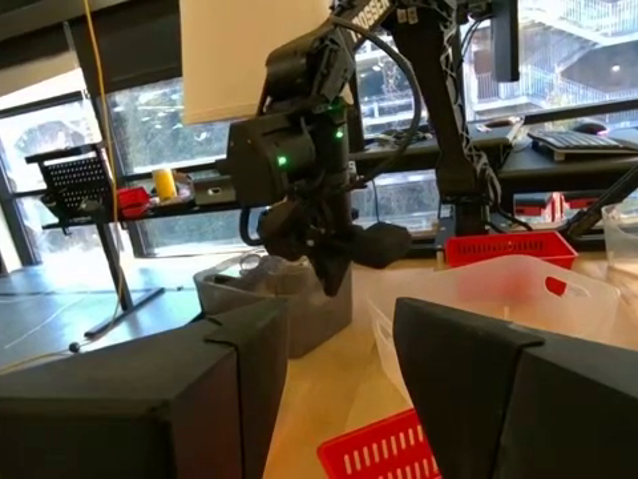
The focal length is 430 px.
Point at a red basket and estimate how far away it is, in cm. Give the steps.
Position in the image: (544, 245)
Edges: (445, 248), (574, 250)
Apparent size = sqrt((574 - 445)^2 + (250 - 248)^2) = 129 px
Real size: about 17.3 cm
Depth = focal length * real size / apparent size = 430 * 17.3 / 129 = 57.7 cm
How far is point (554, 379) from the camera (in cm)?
5.2
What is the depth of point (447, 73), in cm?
60.5
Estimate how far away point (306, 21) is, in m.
0.598
